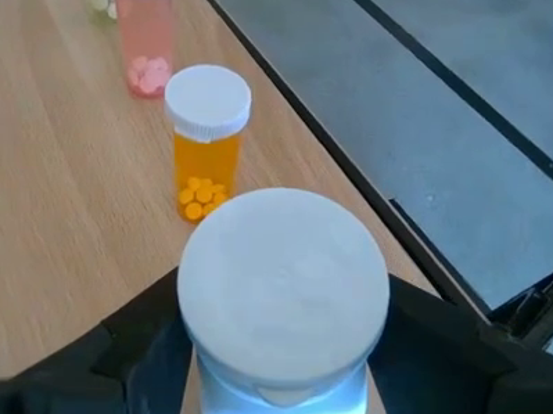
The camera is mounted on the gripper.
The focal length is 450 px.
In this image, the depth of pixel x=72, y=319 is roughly 14 centimeters.
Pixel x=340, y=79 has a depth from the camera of 151 centimeters.
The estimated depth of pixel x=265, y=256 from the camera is 9 centimeters.
